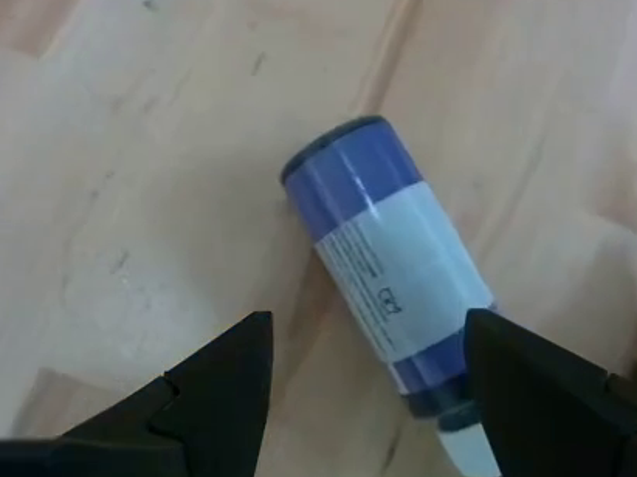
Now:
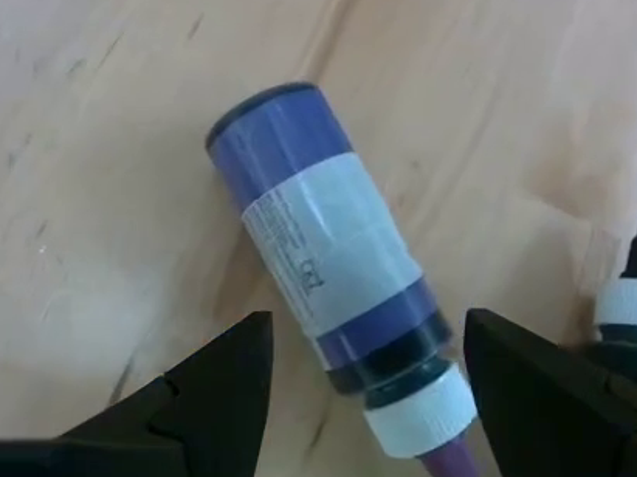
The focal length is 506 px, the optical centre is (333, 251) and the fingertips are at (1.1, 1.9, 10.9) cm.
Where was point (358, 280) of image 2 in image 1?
[435, 307]
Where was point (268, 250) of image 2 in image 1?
[344, 277]
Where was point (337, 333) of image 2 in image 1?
[412, 359]
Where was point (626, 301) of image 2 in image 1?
out of view
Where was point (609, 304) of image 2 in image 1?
out of view
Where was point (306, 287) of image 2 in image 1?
[383, 314]
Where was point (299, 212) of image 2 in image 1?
[376, 243]
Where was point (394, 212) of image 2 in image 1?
[462, 236]
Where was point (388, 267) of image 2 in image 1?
[462, 293]
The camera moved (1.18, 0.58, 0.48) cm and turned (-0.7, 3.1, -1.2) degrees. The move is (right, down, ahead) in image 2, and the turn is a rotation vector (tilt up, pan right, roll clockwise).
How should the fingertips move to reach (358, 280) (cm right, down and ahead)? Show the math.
Match in image 1: (435, 307)
Lens distortion: small
With the camera's turn undone = (435, 307) rotated by (0.7, -3.1, 1.2) degrees = (406, 302)
Parallax in x = 406 − 358 = 48 px
Pixels from centre = 406 − 333 = 73 px
Depth = (focal length × move right − pixels from centre × move ahead) ÷ parallax = (506 × 1.18 − 73 × 0.48) ÷ 48 = (597.08 − 35.04) ÷ 48 = 562.04 ÷ 48 = 11.7 cm
Right of the camera = (x − centre x) × depth ÷ focal length = (358 − 333) × 11.7 ÷ 506 = 0.6 cm
Down from the camera = (y − centre y) × depth ÷ focal length = (280 − 251) × 11.7 ÷ 506 = 0.7 cm
From the fingertips = (right, down, depth) − fingertips = (0.6, 0.7, 11.7) − (1.1, 1.9, 10.9) = (-0.5, -1.2, 0.8) cm
Between the fingers? maybe
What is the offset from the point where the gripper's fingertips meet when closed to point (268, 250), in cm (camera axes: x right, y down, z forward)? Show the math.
Match in image 1: (344, 277)
Lens distortion: small
With the camera's turn undone = (344, 277) rotated by (0.7, -3.1, 1.2) degrees = (316, 271)
Parallax in x = 316 − 268 = 48 px
Pixels from centre = 316 − 333 = -17 px
Depth = (focal length × move right − pixels from centre × move ahead) ÷ parallax = (506 × 1.18 − (-17) × 0.48) ÷ 48 = (597.08 − (-8.16)) ÷ 48 = 605.24 ÷ 48 = 12.6 cm
Right of the camera = (x − centre x) × depth ÷ focal length = (268 − 333) × 12.6 ÷ 506 = -1.6 cm
Down from the camera = (y − centre y) × depth ÷ focal length = (250 − 251) × 12.6 ÷ 506 = 0.0 cm
From the fingertips = (right, down, depth) − fingertips = (-1.6, 0.0, 12.6) − (1.1, 1.9, 10.9) = (-2.7, -1.9, 1.7) cm
Between the fingers? no
